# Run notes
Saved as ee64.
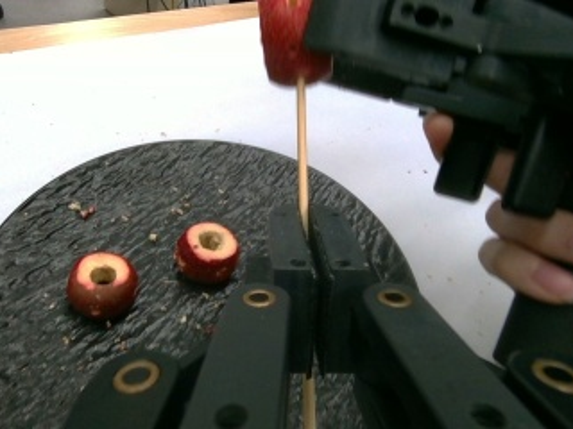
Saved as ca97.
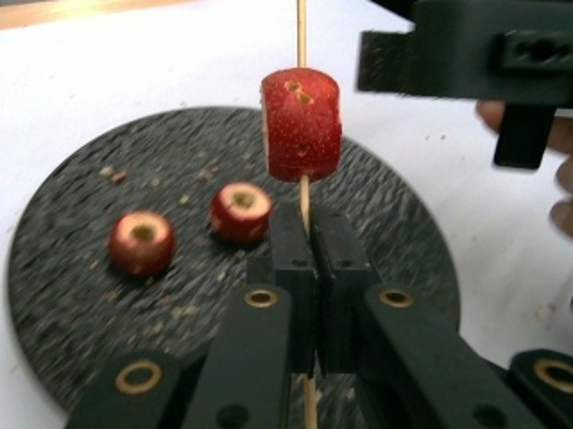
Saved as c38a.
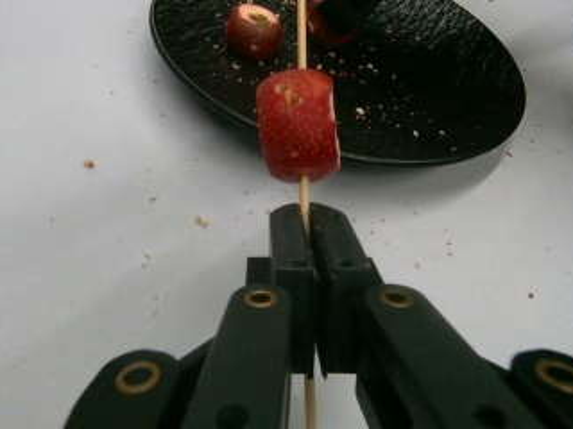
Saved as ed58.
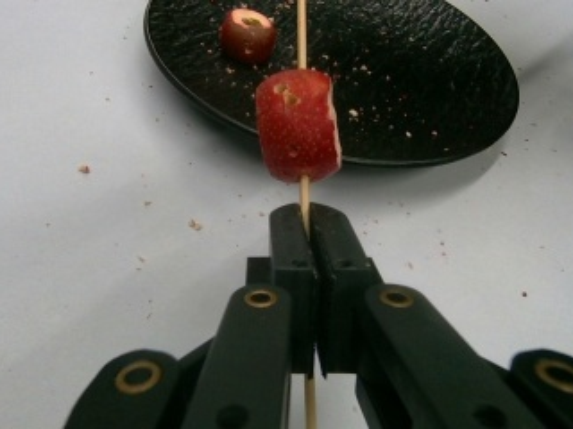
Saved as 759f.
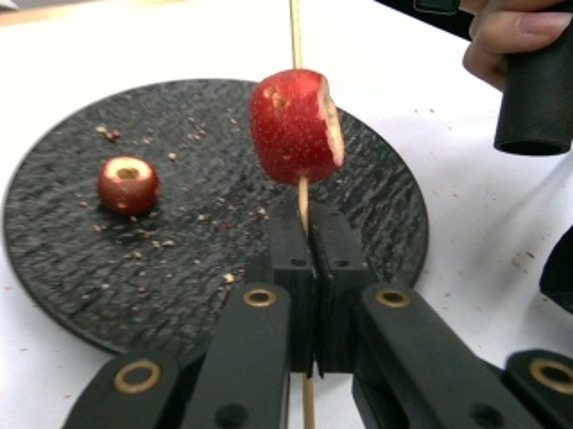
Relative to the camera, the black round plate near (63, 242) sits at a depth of 16.4 cm.
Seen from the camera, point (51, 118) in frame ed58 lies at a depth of 17.4 cm.
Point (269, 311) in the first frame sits 6.7 cm from the camera.
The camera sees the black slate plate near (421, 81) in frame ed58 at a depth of 23.0 cm.
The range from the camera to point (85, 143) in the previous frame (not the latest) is 16.9 cm.
